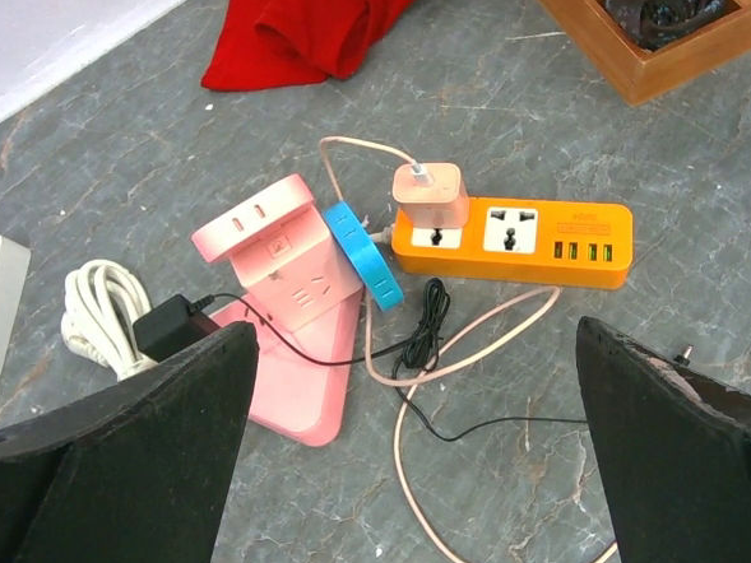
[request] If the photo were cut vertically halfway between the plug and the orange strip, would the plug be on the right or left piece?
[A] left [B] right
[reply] A
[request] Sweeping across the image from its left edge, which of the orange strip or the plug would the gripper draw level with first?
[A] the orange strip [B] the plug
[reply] B
